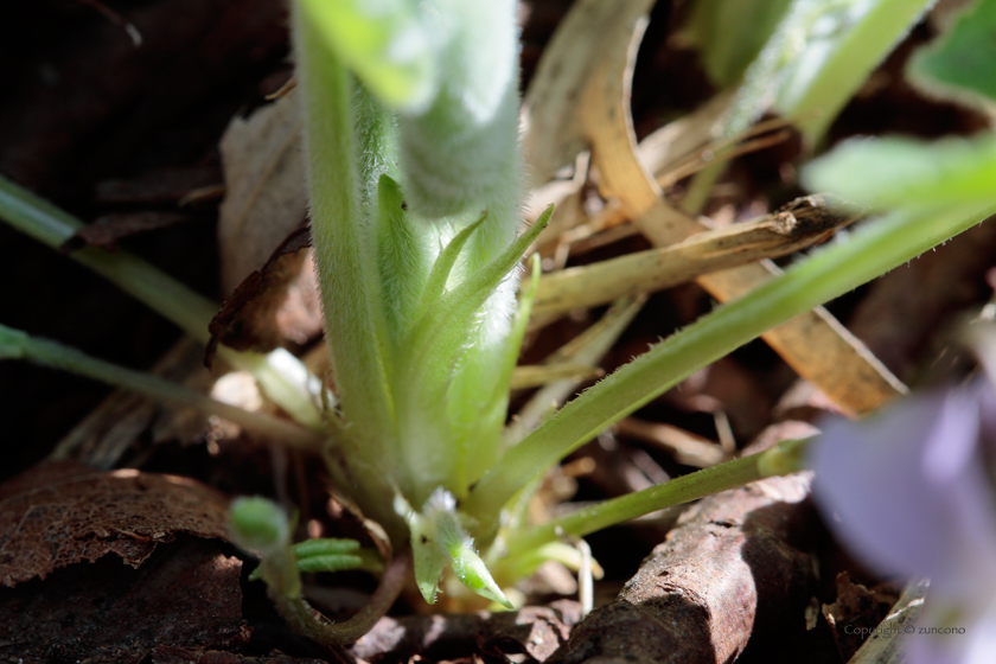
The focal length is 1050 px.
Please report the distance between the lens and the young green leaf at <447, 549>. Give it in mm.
44 mm from the camera.

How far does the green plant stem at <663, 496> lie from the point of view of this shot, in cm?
Close to 4.4 cm.

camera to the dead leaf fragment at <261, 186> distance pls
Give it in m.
Somewhere near 0.059 m.

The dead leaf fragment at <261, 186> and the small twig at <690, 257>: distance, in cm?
~2.4 cm

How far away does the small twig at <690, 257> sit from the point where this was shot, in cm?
Depth: 5.6 cm.

